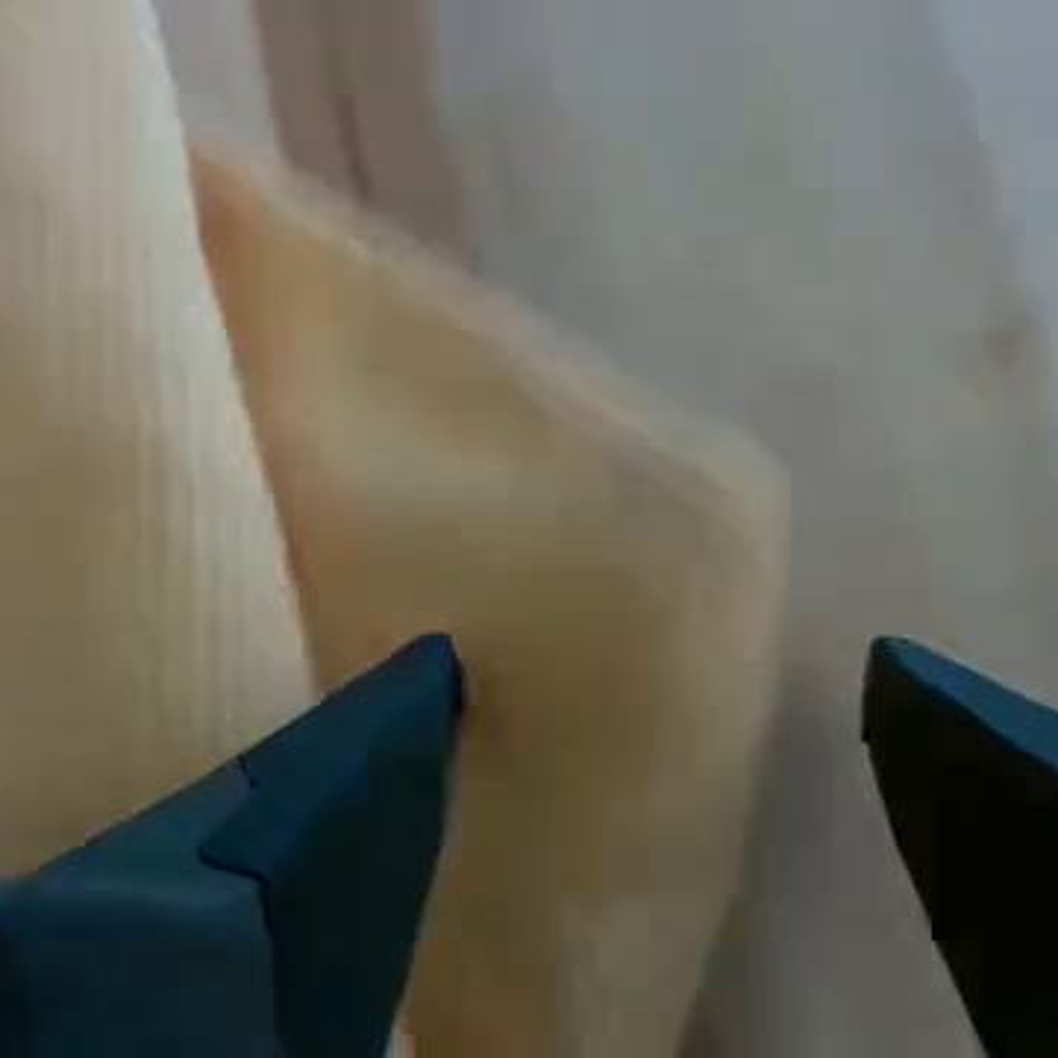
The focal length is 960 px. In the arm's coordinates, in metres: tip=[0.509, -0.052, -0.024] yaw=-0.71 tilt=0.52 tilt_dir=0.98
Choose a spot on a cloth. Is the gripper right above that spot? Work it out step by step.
Cloth: at (533, 515)
Spot straight below the gripper: (692, 694)
Error right in the image ~ -0.020 m
Error up in the image ~ 0.023 m
Image right, in the arm's axes = (cos(yaw), sin(yaw)) = (cos(-0.71), sin(-0.71)) = (0.758, -0.652)
Image up, in the arm's axes = (-sin(yaw), cos(yaw)) = (0.652, 0.758)
Move = error right * image right + error up * image up = -0.020 * (0.758, -0.652) + 0.023 * (0.652, 0.758) = (0.000, 0.030) m
New position = tip + move = (0.509, -0.052) + (0.000, 0.030) = (0.509, -0.022) m
Length of the move = sqrt(0.000**2 + 0.030**2) = 0.030 m
Lined up (within 0.02 m)? 0.030 >= 0.02, so no
